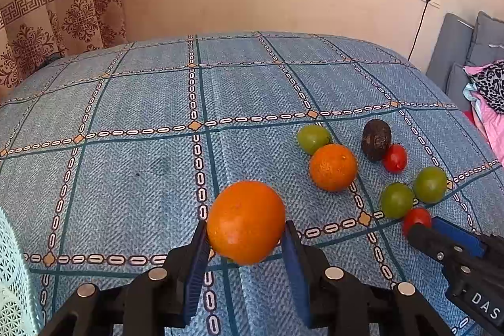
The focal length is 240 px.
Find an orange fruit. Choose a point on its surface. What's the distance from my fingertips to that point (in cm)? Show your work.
Where the fingertips would meet: pixel (243, 230), depth ≈ 13.1 cm
Orange fruit: pixel (245, 221), depth ≈ 9.9 cm
Forward = object depth − fingertip depth = 9.9 − 13.1 = -3.2 cm
Right of the fingertips ≈ 0.1 cm
Down from the fingertips ≈ -1.2 cm
Straight-line distance = √(forward² + right² + down²) = √((-3.2)² + 0.1² + (-1.2)²) = 3.4 cm
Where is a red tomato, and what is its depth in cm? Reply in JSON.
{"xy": [415, 216], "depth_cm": 15.6}
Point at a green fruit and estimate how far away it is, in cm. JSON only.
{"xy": [397, 198], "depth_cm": 16.5}
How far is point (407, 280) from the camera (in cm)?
14.0
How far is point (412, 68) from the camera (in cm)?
37.7
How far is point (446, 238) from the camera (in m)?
0.118
